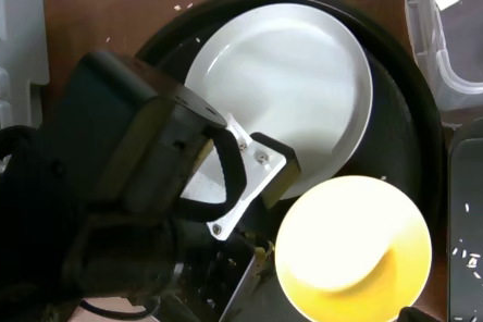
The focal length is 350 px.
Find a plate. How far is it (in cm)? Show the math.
Position in the image: (279, 71)
Opposite edges: (234, 19), (351, 155)
Span in the image = sqrt((351 - 234)^2 + (155 - 19)^2) = 179 px
Actual span: about 17.8 cm
Depth = focal length * actual span / span in the image = 350 * 17.8 / 179 = 34.8 cm
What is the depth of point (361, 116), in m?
0.313
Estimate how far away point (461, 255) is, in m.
0.292
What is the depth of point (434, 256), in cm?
30.4
